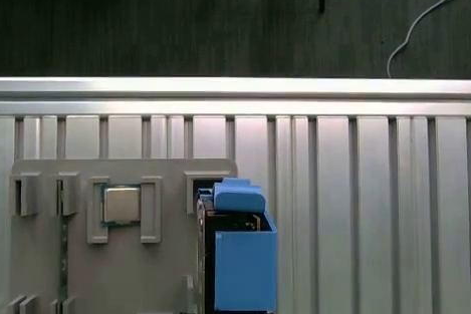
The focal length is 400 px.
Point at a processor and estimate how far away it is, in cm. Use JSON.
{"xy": [121, 204], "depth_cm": 35.3}
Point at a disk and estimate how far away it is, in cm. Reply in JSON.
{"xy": [243, 261], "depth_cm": 12.1}
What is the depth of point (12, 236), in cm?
35.8
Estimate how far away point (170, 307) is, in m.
0.362
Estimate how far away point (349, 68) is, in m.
1.233
